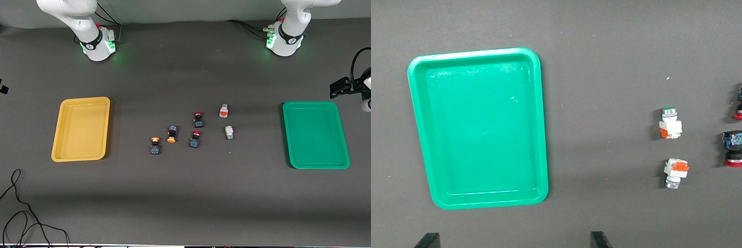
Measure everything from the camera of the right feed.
width (the green tray near (478,127)): 26 cm
the green tray near (478,127) camera depth: 56 cm
